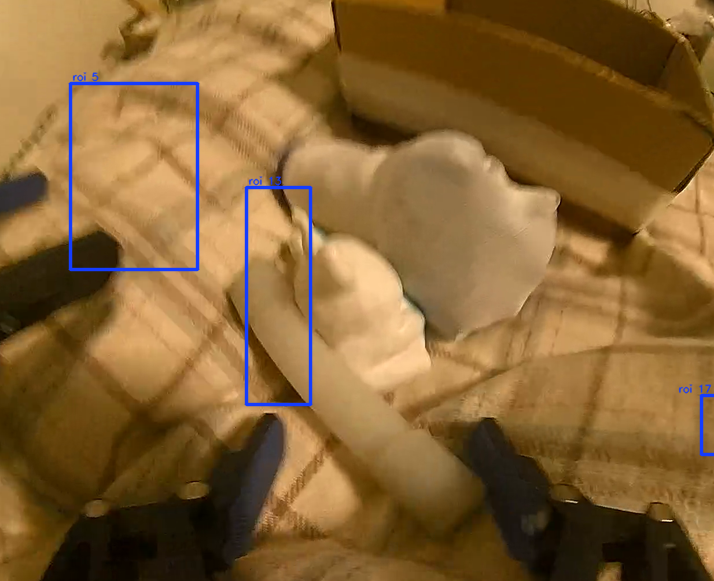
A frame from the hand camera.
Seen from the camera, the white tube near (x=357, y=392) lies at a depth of 0.114 meters.
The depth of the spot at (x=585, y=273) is 0.171 meters.
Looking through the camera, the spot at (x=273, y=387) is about 0.135 meters away.
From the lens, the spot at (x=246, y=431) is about 0.117 meters away.
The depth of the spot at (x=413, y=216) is 0.131 meters.
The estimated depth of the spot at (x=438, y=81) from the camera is 0.165 meters.
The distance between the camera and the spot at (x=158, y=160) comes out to 0.158 meters.
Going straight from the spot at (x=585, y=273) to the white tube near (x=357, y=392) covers 0.147 meters.
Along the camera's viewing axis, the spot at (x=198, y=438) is 0.108 meters out.
